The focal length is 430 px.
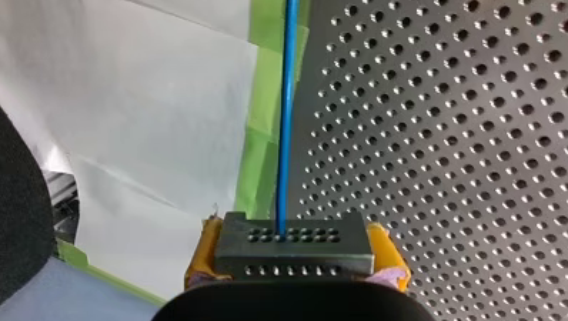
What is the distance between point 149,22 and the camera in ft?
1.33

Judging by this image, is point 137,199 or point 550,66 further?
point 137,199

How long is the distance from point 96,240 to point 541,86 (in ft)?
1.99

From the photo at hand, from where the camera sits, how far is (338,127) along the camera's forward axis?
37.5 centimetres

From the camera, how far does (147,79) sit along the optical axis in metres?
0.45

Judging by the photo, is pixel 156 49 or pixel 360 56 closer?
pixel 360 56

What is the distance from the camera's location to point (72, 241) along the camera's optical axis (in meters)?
0.69

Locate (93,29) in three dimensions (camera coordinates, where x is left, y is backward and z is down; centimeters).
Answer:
(19.2, -44.1, -13.2)

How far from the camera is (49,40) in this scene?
0.48 meters

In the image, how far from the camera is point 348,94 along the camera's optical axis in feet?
1.17

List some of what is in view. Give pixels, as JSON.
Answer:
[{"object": "connector", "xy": [294, 238]}]

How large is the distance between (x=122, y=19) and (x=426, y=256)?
1.207 ft

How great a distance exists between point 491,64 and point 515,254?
170 mm

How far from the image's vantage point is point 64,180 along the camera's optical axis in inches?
25.11

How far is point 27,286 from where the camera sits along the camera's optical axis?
2.481 ft

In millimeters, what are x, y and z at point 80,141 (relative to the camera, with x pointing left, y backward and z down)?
(262, -559, -24)

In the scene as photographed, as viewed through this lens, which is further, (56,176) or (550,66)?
(56,176)

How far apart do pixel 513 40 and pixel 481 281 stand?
0.22 metres
